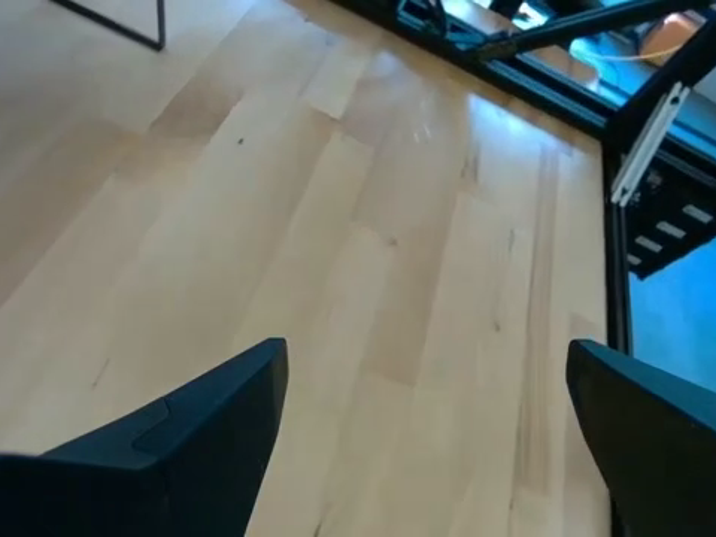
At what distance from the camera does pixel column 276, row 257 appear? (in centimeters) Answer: 39.5
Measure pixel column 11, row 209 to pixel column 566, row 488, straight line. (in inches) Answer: 18.2
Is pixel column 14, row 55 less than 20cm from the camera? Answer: No
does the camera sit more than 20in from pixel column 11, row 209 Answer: No
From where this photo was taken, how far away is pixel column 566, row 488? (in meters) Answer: 0.374
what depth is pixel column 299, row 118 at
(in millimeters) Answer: 479
